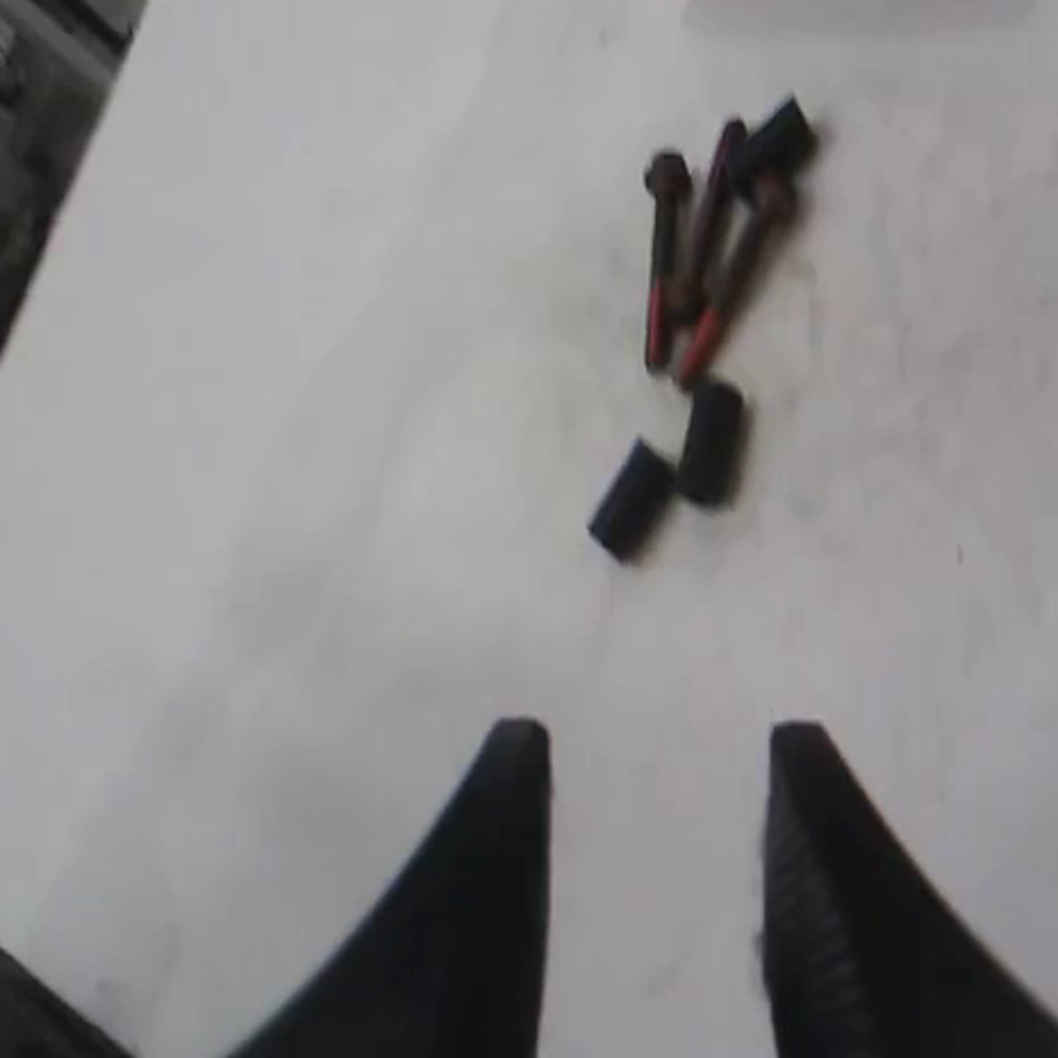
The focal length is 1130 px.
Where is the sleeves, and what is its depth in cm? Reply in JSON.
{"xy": [711, 442], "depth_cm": 34.6}
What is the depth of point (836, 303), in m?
0.347
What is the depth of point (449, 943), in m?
0.083
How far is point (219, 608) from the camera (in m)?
0.462
